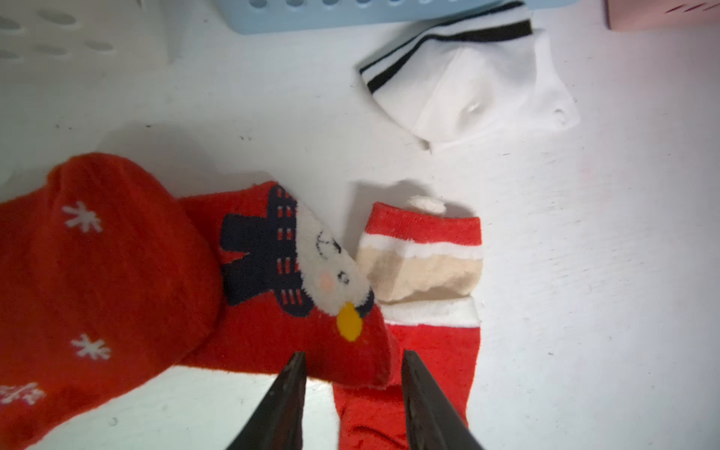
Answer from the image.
Q: Is the gripper pointing at the long red sock at [432, 351] tightly enough, meaning within 1 inch?
A: no
Q: How should the jaws travel relative to themselves to get to the red penguin sock at [117, 273]?
A: 3.3 inches left, 1.3 inches up, 0.4 inches forward
Q: How much approach distance remains between the fingertips and the long red sock at [432, 351]?
A: ~1.3 inches
